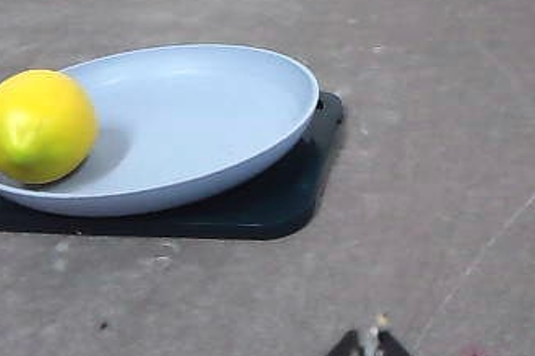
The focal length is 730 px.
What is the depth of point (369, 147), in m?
0.447
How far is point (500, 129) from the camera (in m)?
0.463
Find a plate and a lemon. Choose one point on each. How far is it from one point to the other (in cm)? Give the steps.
Plate: at (197, 119), depth ≈ 45.6 cm
Lemon: at (38, 121), depth ≈ 37.0 cm
Difference in the image plane ≈ 6.1 cm
Depth difference = 45.6 − 37.0 = 8.6 cm
Straight-line distance = √(difference in the image plane² + depth difference²) = √(6.1² + 8.6²) = 10.5 cm
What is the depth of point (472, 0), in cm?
67.5
